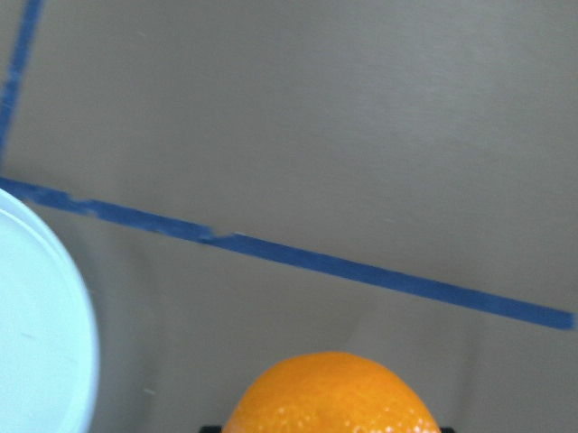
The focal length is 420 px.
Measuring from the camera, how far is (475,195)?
0.736ft

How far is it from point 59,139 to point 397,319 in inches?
8.22

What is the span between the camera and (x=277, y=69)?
9.17 inches

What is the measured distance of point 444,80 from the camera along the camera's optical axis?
231 millimetres

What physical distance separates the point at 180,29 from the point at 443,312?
0.697ft

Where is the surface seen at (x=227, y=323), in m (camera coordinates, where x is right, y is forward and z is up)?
(-0.033, 0.221, -0.057)

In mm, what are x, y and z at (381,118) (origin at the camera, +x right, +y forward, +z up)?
(50, 229, 53)

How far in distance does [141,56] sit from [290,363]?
18.3 centimetres

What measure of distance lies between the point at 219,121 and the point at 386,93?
0.094m

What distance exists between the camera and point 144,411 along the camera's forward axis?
0.217 meters

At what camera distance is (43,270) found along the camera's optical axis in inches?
8.71

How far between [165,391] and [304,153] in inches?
5.75

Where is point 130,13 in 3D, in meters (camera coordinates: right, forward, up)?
(-0.091, 0.237, 0.115)

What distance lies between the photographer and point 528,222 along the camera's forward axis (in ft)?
0.731

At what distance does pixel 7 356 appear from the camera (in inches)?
8.63

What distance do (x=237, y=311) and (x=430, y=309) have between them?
0.334 feet

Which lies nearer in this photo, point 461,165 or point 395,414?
point 395,414

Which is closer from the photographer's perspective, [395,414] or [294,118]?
[395,414]

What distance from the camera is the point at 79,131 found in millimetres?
231

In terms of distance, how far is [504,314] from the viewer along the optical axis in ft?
0.717

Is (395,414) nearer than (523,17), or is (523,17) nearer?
(395,414)
